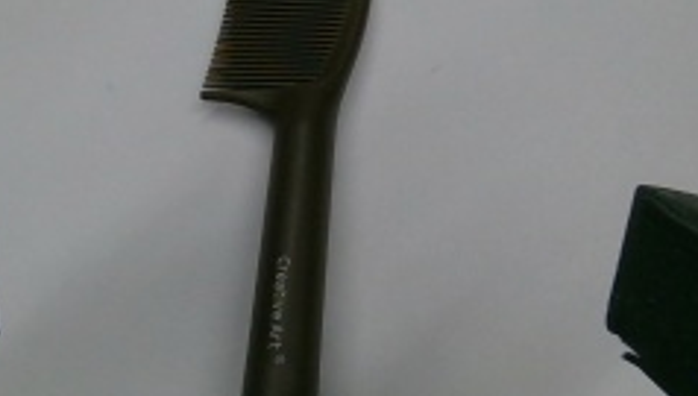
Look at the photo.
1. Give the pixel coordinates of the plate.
The camera can't see the plate from here.
